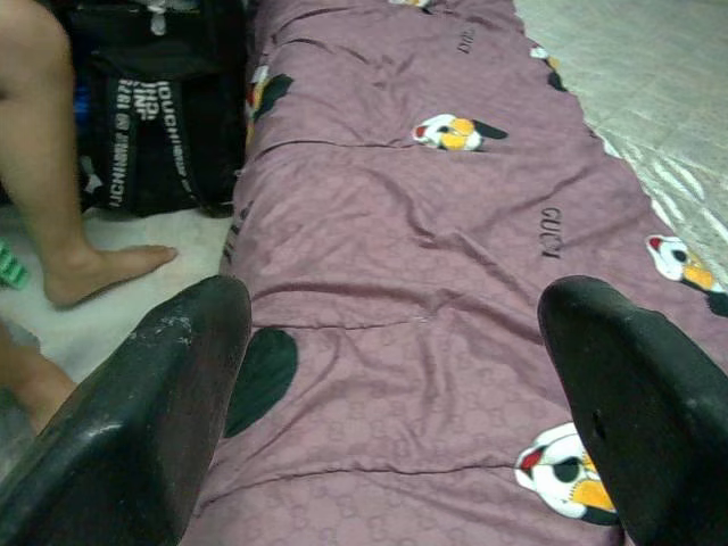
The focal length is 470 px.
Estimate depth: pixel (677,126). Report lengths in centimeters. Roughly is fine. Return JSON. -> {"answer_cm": 79}
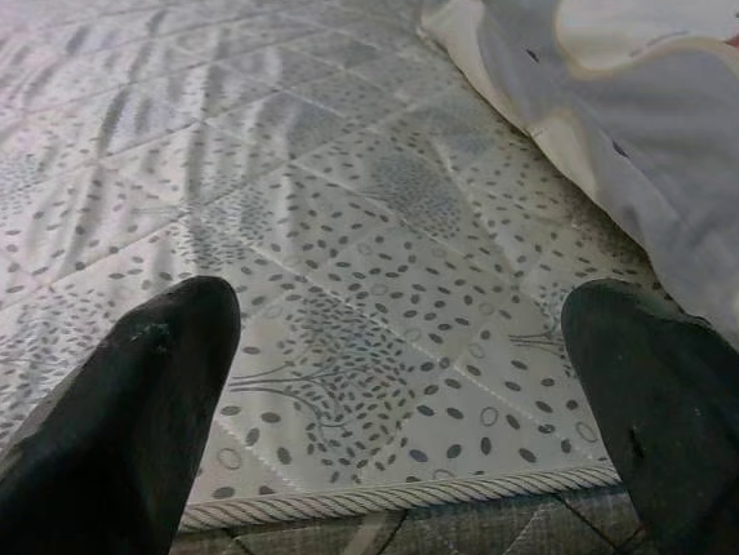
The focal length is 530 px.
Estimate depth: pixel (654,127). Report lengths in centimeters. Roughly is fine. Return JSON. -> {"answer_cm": 31}
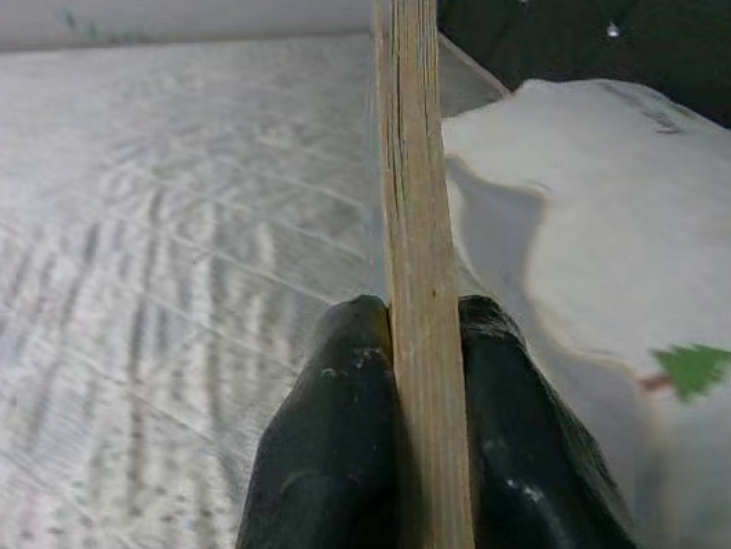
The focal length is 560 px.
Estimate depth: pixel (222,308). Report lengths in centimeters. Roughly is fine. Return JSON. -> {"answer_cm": 59}
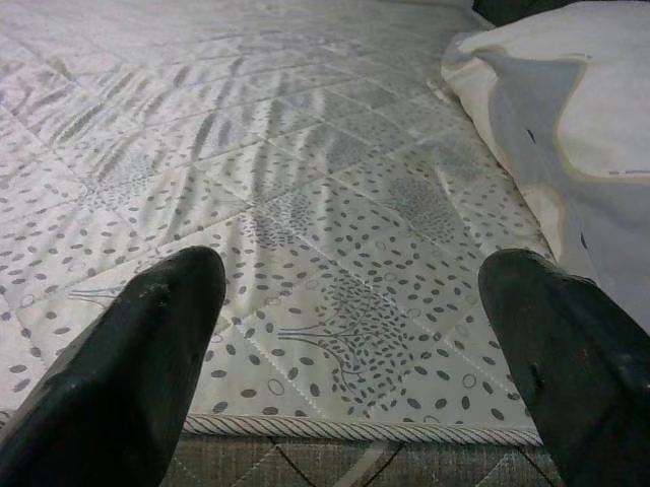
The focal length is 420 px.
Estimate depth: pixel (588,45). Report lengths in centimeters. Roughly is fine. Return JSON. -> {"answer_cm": 42}
